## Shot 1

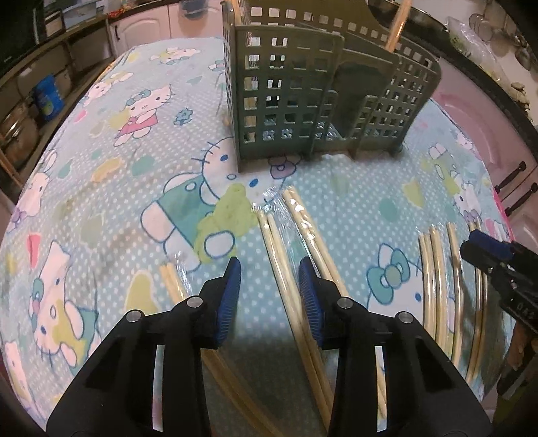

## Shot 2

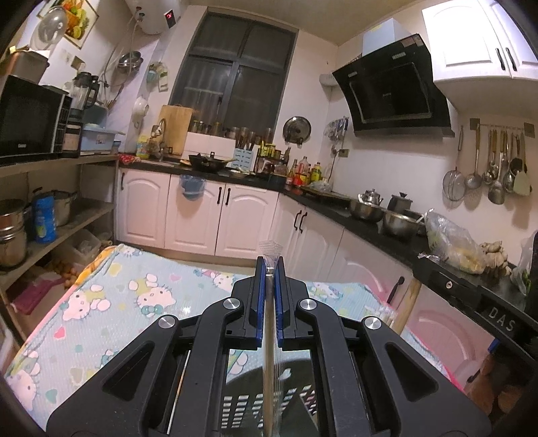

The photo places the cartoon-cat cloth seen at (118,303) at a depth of 29.7 centimetres.
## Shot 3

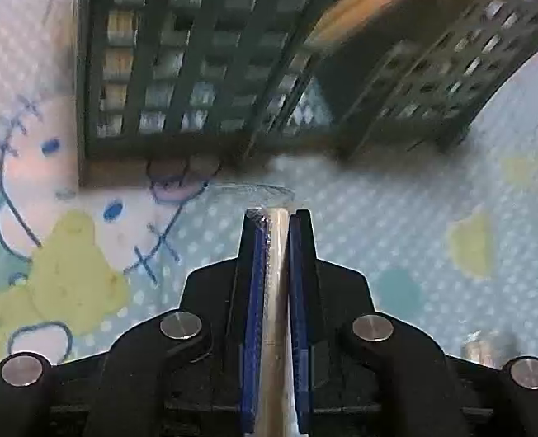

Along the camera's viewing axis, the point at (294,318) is 9.0 centimetres out.
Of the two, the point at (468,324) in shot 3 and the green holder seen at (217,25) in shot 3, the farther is the point at (468,324) in shot 3.
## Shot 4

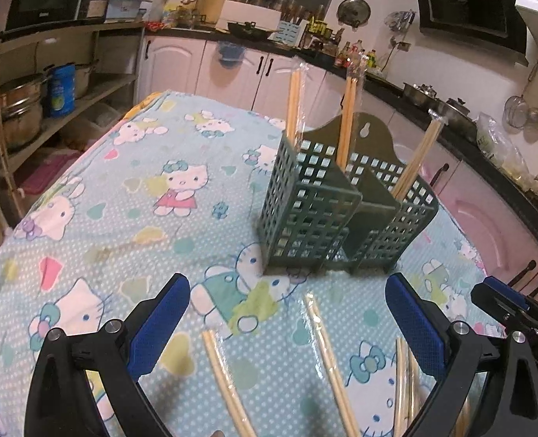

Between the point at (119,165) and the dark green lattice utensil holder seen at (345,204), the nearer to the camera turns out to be the dark green lattice utensil holder seen at (345,204).
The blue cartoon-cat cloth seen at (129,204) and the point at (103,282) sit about 10.9 centimetres from each other.
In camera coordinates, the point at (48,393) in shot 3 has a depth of 7.3 centimetres.
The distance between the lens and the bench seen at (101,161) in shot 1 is 15.1 centimetres.
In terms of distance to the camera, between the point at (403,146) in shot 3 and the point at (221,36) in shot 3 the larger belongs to the point at (403,146) in shot 3.
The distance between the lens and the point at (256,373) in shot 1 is 9.3 centimetres.
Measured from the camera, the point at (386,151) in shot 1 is 19.3 centimetres away.
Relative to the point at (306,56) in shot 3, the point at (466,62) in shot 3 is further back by 3.1 centimetres.
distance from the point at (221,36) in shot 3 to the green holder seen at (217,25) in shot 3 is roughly 0.5 centimetres
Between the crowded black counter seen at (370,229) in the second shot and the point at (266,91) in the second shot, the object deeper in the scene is the point at (266,91) in the second shot.
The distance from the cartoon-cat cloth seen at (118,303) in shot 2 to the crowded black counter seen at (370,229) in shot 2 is 77.5 centimetres.
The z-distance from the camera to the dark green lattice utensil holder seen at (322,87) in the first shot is 11.6 centimetres.
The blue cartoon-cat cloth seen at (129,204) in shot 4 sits 25.5 centimetres from the camera.
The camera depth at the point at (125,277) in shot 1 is 10.8 centimetres.
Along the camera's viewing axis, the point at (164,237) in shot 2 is 146.6 centimetres out.
